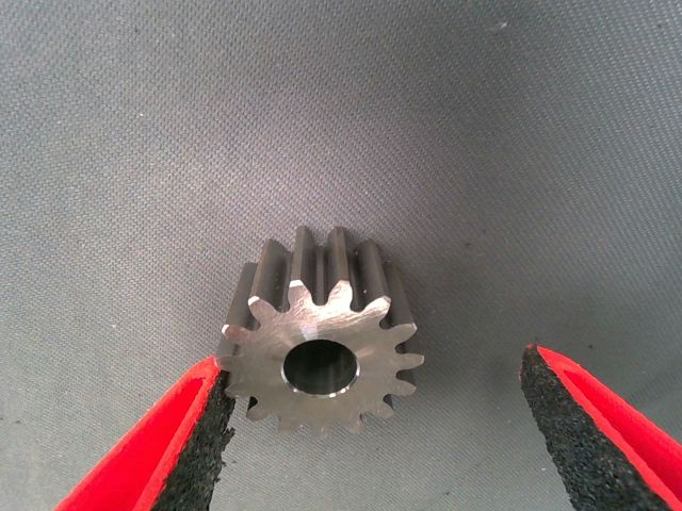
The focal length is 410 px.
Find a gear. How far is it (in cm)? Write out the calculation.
Location: (318, 327)
Edges: (230, 305), (422, 360)
Apparent size = √((422 − 230)² + (360 − 305)²) = 200 px
Physical size ≈ 3.8 cm
Distance = focal length × physical size / apparent size = 410 × 3.8 / 200 = 7.8 cm
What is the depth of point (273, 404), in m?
0.08
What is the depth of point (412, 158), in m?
0.09
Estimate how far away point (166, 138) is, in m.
0.09
